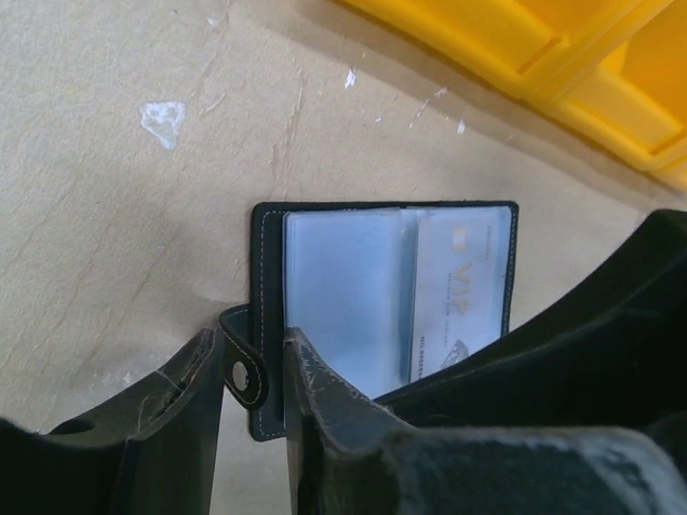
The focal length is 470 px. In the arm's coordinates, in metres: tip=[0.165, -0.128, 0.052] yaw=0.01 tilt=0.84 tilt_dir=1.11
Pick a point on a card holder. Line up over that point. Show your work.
Card holder: pixel (376, 290)
Spot straight below the gripper: (207, 311)
Offset right in the picture ≈ 0.078 m
Offset up in the picture ≈ 0.004 m
Picture right, in the arm's axes = (cos(yaw), sin(yaw)) = (cos(0.01), sin(0.01)) = (1.000, 0.010)
Picture up, in the arm's axes = (-sin(yaw), cos(yaw)) = (-0.010, 1.000)
Move = offset right * picture right + offset up * picture up = 0.078 * (1.000, 0.010) + 0.004 * (-0.010, 1.000) = (0.078, 0.005) m
Target = tip + move = (0.165, -0.128) + (0.078, 0.005) = (0.243, -0.123) m
Distance to move = sqrt(0.078^2 + 0.005^2) = 0.078 m
Lined up to begin with (within 0.02 m)? 0.078 >= 0.02, so no
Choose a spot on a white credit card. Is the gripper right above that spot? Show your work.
White credit card: pixel (462, 240)
Spot straight below the gripper: (207, 311)
Offset right in the picture ≈ 0.129 m
Offset up in the picture ≈ 0.027 m
Picture right, in the arm's axes = (cos(yaw), sin(yaw)) = (cos(0.01), sin(0.01)) = (1.000, 0.010)
Picture up, in the arm's axes = (-sin(yaw), cos(yaw)) = (-0.010, 1.000)
Move = offset right * picture right + offset up * picture up = 0.129 * (1.000, 0.010) + 0.027 * (-0.010, 1.000) = (0.129, 0.028) m
Target = tip + move = (0.165, -0.128) + (0.129, 0.028) = (0.294, -0.100) m
Distance to move = sqrt(0.129^2 + 0.028^2) = 0.132 m
Lined up (within 0.02 m)? 0.132 >= 0.02, so no
